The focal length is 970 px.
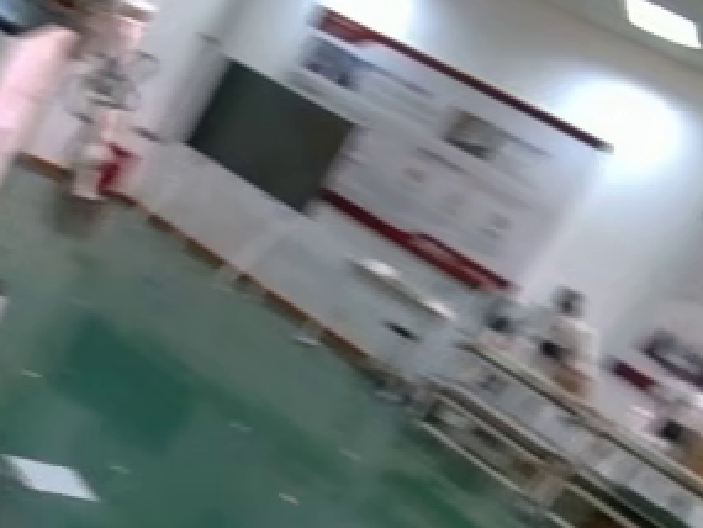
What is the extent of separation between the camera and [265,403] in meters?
5.032

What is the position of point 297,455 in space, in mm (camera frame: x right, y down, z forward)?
(-252, 891, 4486)

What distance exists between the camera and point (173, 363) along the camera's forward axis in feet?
15.689

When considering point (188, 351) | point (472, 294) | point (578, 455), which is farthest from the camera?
point (472, 294)

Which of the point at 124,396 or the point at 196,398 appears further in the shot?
the point at 196,398

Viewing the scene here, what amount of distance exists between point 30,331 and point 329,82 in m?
4.012

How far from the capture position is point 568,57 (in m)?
7.213

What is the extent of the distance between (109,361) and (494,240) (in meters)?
3.552

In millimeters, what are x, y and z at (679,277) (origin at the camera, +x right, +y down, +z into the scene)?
(2091, 114, 6735)

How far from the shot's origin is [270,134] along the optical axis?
7.206 metres

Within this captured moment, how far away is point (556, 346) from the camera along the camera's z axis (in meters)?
6.408

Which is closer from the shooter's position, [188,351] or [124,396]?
[124,396]

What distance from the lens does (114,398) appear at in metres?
3.788

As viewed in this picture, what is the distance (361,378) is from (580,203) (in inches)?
74.22

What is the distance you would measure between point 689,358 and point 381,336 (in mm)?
1964

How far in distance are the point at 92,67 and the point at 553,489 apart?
405.1cm

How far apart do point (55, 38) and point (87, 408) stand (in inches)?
52.24

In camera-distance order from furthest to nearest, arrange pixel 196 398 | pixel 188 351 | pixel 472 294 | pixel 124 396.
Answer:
pixel 472 294
pixel 188 351
pixel 196 398
pixel 124 396

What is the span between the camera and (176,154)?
7298 mm

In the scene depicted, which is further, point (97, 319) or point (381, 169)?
point (381, 169)

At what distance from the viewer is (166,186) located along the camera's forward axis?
23.859 ft

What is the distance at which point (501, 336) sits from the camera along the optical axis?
21.380ft

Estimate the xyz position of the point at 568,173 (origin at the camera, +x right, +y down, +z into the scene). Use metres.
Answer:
(1.436, -0.585, 7.028)
